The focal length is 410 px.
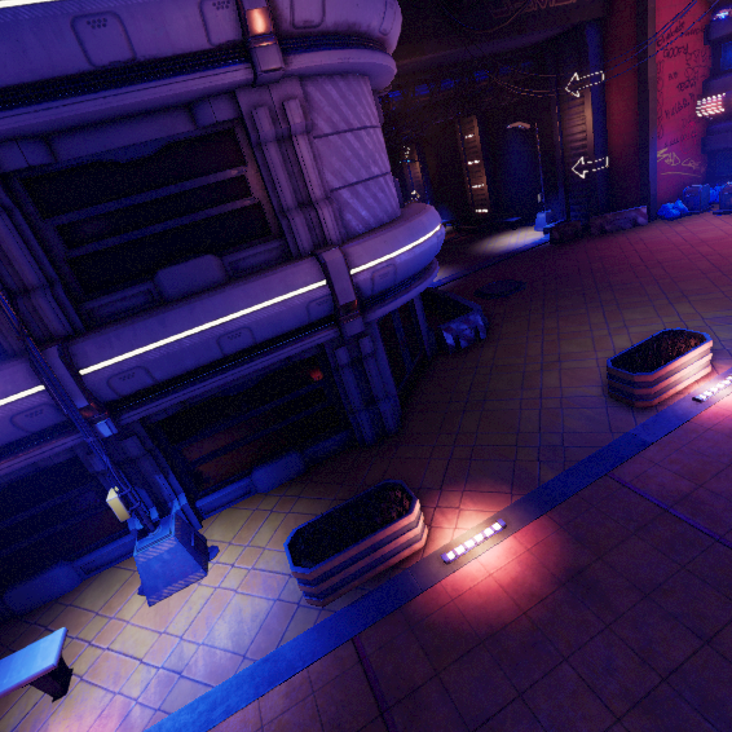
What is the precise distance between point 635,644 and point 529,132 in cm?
2674

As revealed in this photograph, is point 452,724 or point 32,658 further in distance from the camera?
point 32,658

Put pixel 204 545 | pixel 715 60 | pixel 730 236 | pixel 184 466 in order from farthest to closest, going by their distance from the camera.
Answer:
1. pixel 715 60
2. pixel 730 236
3. pixel 184 466
4. pixel 204 545

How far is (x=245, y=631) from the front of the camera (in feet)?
21.8

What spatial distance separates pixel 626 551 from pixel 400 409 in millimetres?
5821

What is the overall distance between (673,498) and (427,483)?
4074 millimetres

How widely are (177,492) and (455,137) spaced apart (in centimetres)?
3107

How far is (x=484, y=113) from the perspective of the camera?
26603mm

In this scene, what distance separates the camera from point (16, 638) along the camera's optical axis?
792cm

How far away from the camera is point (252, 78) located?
264 inches

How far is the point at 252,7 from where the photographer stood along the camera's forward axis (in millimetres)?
6007

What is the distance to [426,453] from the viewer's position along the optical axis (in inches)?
362

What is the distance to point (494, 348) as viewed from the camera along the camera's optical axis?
41.7 feet

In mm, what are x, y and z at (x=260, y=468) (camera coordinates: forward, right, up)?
(9489, -2373, -2303)

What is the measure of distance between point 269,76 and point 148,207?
10.2 feet

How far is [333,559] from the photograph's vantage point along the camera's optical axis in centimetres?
632

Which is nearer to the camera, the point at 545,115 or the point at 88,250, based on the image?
the point at 88,250

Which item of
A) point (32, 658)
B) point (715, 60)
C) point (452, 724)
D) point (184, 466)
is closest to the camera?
point (452, 724)

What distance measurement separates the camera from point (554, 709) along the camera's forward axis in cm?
468

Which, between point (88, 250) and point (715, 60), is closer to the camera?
point (88, 250)

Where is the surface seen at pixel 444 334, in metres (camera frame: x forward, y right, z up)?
(13.08, 2.50, 1.03)

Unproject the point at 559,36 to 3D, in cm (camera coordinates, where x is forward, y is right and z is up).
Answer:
(1938, 940, 1602)

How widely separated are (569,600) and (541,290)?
1266 centimetres
